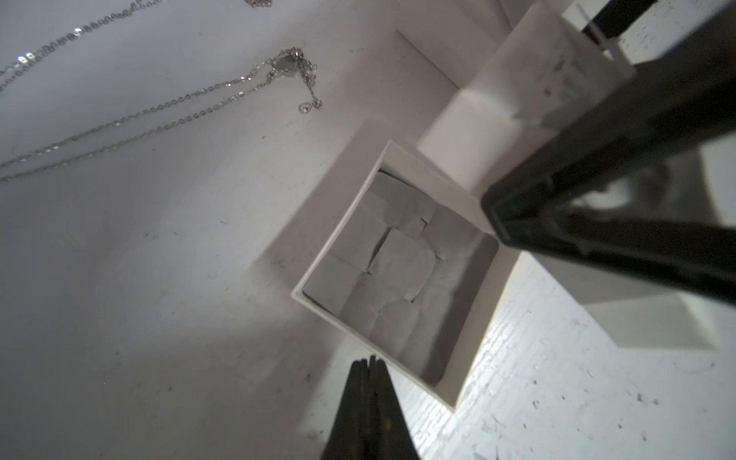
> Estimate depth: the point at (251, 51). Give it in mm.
~144 mm
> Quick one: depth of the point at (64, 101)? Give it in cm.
~12.5 cm
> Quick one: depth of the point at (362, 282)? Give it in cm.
~12.4 cm
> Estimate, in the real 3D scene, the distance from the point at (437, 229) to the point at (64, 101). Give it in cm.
~19.4 cm
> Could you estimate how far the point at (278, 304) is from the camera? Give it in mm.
~121 mm
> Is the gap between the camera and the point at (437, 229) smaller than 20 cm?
yes
